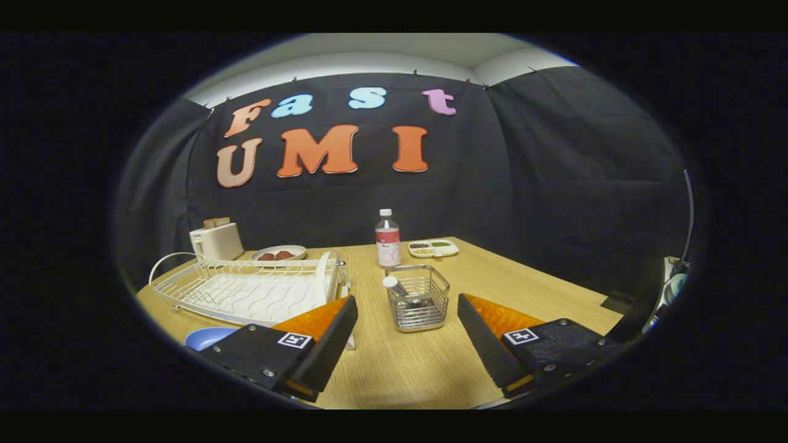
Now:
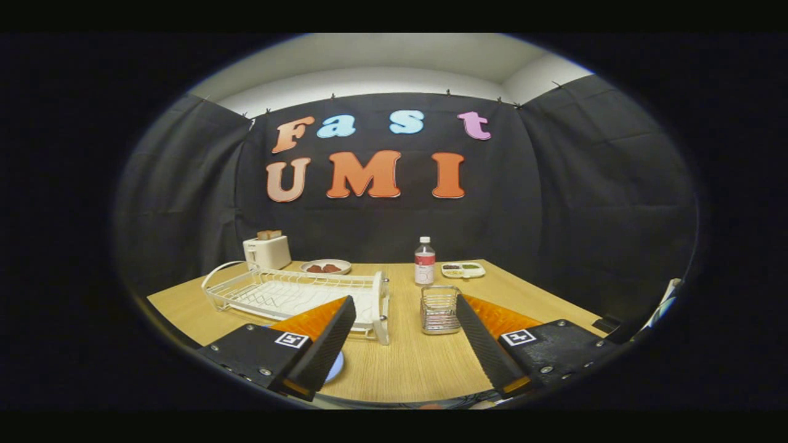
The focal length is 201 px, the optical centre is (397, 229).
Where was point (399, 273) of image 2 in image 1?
[360, 256]
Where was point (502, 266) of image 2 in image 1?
[476, 243]
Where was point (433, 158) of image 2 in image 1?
[394, 131]
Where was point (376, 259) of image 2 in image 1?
[334, 241]
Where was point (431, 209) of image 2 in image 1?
[392, 183]
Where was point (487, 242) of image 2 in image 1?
[454, 217]
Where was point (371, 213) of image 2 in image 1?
[326, 191]
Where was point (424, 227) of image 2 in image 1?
[384, 203]
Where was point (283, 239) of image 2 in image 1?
[231, 226]
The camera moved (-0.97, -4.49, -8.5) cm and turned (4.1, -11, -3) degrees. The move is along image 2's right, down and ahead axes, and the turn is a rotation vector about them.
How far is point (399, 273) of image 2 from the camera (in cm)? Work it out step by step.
Match in image 1: (360, 256)
Lens distortion: small
With the camera's turn undone = (360, 256) rotated by (-4.1, 11, 3) degrees = (397, 269)
Parallax in y = 269 − 273 = -4 px, too small to triangulate
Estimated depth ≈ 76.4 cm
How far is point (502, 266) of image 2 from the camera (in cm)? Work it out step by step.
Match in image 1: (476, 243)
Lens distortion: too large to triangulate
Estimated depth ≈ 90.4 cm
